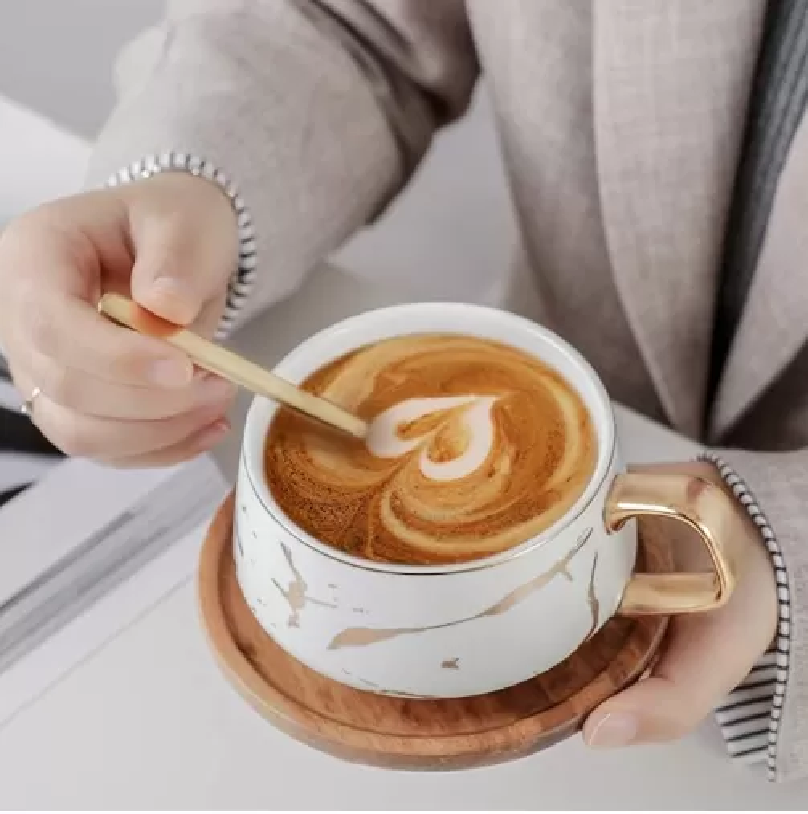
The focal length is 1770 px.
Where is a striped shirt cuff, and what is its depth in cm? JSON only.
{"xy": [768, 671], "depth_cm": 47.7}
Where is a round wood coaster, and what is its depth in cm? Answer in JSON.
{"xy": [405, 716], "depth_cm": 44.1}
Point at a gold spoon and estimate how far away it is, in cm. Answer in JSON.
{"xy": [230, 365], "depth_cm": 44.0}
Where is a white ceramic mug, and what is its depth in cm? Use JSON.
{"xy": [479, 593], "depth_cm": 40.8}
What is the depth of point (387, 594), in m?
0.41
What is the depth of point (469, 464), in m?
0.44
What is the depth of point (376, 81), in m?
0.61
